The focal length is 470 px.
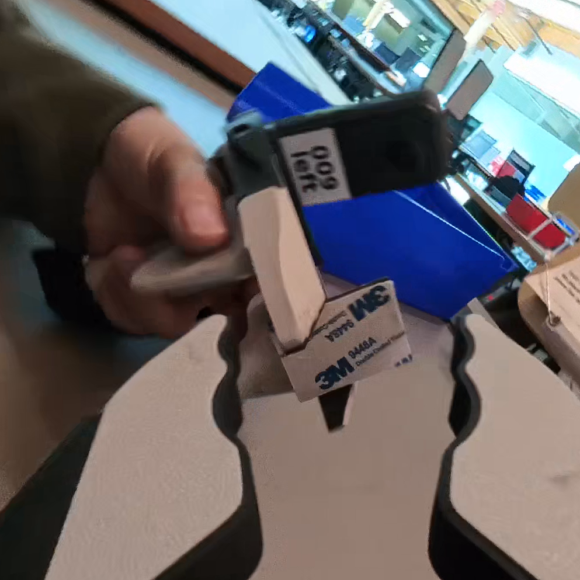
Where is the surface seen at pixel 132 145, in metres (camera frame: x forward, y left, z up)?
(0.223, 0.065, 0.059)

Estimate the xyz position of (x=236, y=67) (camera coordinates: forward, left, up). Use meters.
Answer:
(0.750, 0.067, 0.314)

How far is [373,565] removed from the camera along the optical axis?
0.21 m

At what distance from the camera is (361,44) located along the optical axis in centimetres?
430.9

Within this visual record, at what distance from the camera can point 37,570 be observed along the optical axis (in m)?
0.06

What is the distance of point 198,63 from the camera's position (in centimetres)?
75.5

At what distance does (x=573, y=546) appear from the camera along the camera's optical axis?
5.8 cm

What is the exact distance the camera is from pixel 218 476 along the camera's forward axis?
76 mm

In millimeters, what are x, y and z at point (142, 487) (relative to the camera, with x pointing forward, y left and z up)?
(75, 23, -32)

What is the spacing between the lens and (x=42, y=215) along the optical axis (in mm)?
246

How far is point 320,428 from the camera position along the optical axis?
27.6 cm

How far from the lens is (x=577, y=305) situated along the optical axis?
1.266 feet
